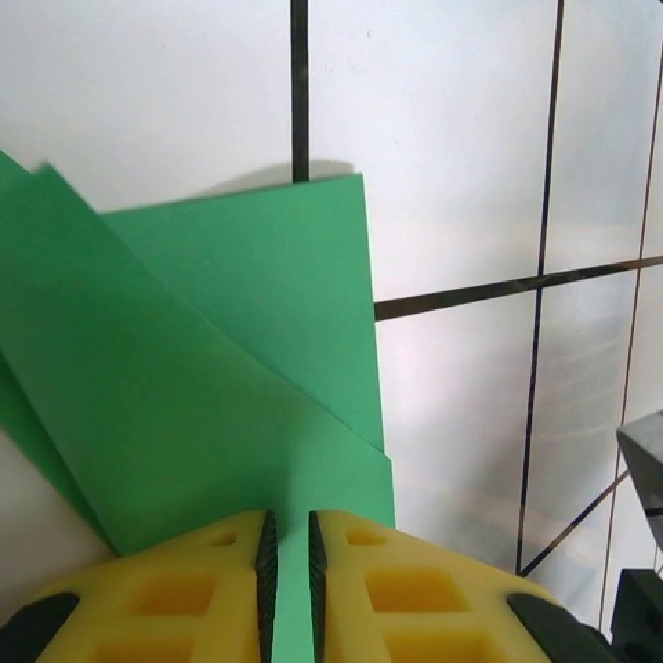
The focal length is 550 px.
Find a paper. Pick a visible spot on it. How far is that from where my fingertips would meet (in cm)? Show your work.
Where the fingertips would meet: pixel (291, 533), depth ≈ 9.4 cm
Paper: pixel (173, 355), depth ≈ 7.7 cm
Forward = object depth - fingertip depth = 7.7 - 9.4 = -1.7 cm
Right of the fingertips ≈ -1.7 cm
Down from the fingertips ≈ -3.1 cm
Distance = sqrt(forward^2 + right^2 + down^2) = sqrt((-1.7)^2 + (-1.7)^2 + (-3.1)^2) = 3.9 cm
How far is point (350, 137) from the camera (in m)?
0.100
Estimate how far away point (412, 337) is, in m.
0.122
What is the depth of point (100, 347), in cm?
7.0
